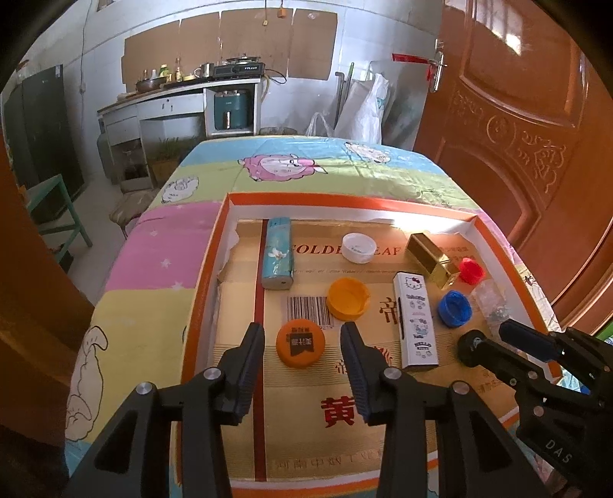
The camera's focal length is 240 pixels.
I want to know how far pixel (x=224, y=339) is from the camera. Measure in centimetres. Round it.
Close to 14 centimetres.
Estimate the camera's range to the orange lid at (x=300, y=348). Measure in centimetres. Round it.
About 13 centimetres from the camera.
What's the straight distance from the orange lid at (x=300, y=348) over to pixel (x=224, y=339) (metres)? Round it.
I'd say 0.05 metres.
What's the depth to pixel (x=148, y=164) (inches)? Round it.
I'd estimate 53 inches.
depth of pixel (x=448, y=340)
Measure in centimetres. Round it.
Approximately 15 centimetres.
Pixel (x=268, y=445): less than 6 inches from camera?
Yep.
